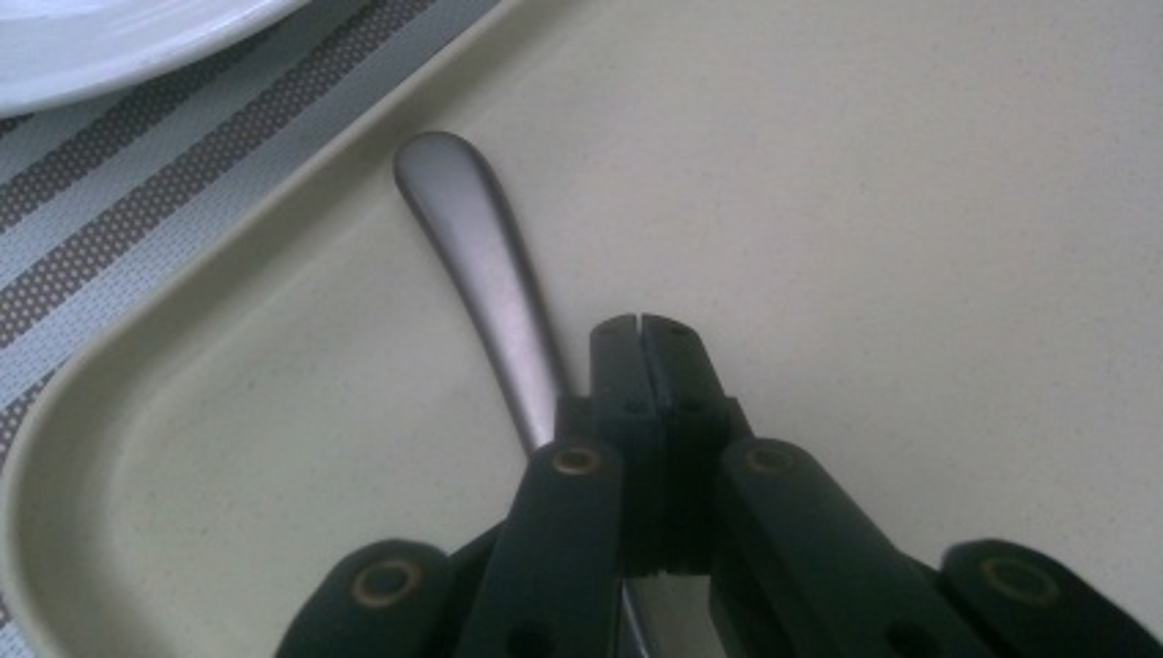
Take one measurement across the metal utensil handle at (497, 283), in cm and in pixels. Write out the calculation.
True size ≈ 1.5 cm
Endpoints: (462, 300), (529, 268)
Size in pixels = √((529 − 462)² + (300 − 268)²) = 74 px
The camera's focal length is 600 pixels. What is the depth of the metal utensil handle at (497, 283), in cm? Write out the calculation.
Depth = focal length × true size ÷ size in pixels = 600 × 1.5 ÷ 74 = 12.2 cm
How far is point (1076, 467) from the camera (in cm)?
11.2
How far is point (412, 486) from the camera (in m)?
0.110
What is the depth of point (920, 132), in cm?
13.1
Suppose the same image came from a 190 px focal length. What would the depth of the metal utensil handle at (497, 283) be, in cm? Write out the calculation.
Depth = focal length × true size ÷ size in pixels = 190 × 1.5 ÷ 74 = 3.9 cm
